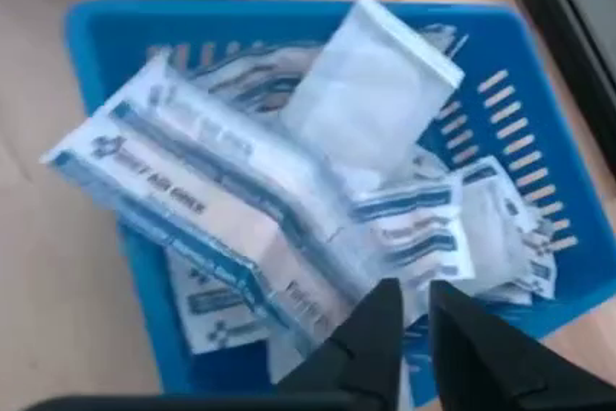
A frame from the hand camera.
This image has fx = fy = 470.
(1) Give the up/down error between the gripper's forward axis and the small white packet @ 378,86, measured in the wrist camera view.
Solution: Jog 1.7 inches up.
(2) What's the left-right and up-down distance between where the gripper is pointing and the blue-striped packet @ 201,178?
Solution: The move is 1.9 inches left and 1.0 inches up.
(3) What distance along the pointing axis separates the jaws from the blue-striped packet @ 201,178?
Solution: Close to 0.3 inches.
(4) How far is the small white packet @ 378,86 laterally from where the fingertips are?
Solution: I'd say 0.4 inches left.
